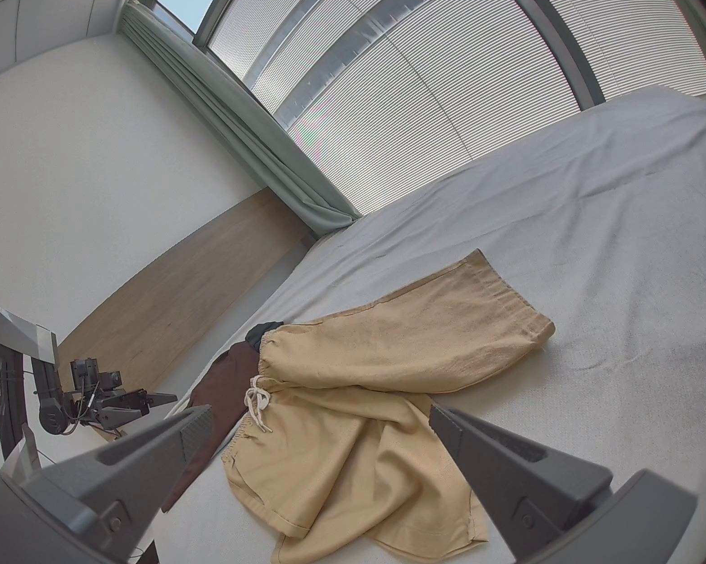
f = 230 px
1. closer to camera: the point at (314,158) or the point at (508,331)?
point at (508,331)
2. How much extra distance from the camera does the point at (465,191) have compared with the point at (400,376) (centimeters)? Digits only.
43.4
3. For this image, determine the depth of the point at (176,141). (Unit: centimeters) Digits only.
96.2
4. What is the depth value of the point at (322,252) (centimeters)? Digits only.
112.8
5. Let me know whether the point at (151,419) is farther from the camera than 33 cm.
yes
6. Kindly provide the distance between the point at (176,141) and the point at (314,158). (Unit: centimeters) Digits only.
80.3
